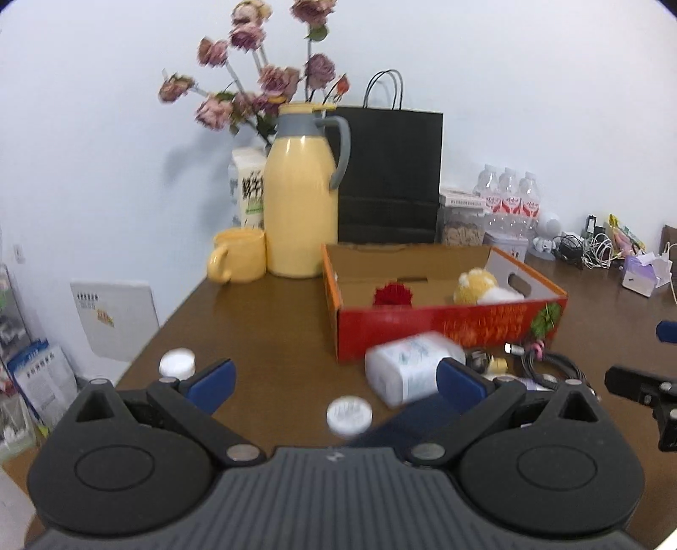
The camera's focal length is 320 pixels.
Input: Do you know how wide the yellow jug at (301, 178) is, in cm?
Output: 13.2
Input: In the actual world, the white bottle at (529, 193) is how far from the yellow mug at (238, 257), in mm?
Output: 736
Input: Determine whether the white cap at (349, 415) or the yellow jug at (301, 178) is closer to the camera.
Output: white cap
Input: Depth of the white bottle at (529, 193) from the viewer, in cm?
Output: 70.9
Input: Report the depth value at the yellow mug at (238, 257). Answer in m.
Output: 0.535
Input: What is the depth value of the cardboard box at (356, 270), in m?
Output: 0.549
